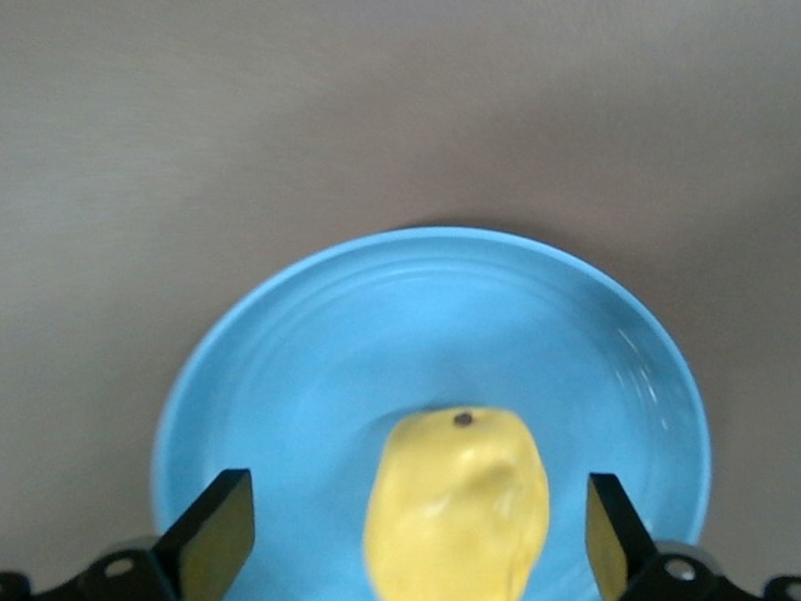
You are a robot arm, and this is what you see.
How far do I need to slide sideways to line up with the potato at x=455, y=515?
Right: 0.9 cm
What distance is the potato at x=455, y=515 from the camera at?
~17.9 cm
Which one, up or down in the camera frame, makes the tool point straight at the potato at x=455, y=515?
Down
